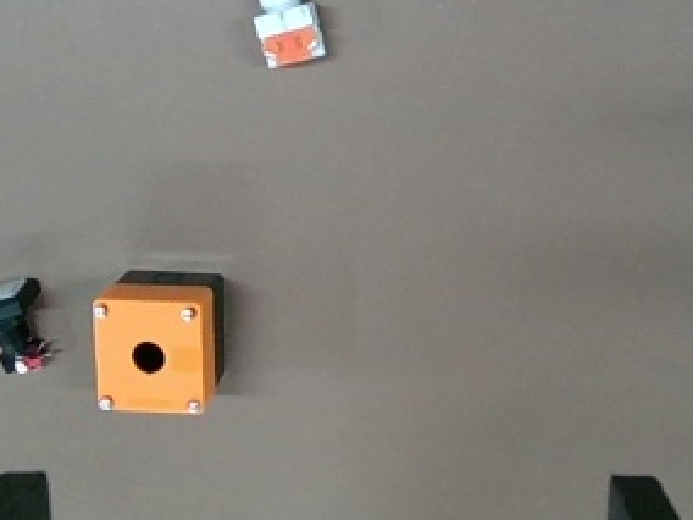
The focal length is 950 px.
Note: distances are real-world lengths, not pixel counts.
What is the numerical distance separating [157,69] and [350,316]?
0.215 metres

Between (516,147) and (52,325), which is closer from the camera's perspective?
(516,147)

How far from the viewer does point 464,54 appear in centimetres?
61.1

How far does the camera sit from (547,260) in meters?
0.646

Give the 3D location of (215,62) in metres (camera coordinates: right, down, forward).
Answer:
(-0.087, -0.133, 0.630)

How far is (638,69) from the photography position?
1.975 ft

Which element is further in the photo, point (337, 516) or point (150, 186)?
point (337, 516)

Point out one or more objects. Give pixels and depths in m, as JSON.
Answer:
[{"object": "black push-button", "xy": [3, 316], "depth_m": 0.668}, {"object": "orange box", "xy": [154, 345], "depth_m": 0.637}]

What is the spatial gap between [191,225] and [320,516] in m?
0.238

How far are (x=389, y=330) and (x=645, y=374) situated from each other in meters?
0.182

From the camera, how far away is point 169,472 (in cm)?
72.4

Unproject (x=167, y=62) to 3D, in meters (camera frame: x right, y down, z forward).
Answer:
(-0.120, -0.133, 0.633)

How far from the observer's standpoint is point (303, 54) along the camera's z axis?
1.952 feet

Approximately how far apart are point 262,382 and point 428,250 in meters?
0.155

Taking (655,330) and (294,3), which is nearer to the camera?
(294,3)

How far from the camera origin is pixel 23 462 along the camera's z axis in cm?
73.5

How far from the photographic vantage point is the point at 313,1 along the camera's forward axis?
61.1cm

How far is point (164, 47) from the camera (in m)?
0.630
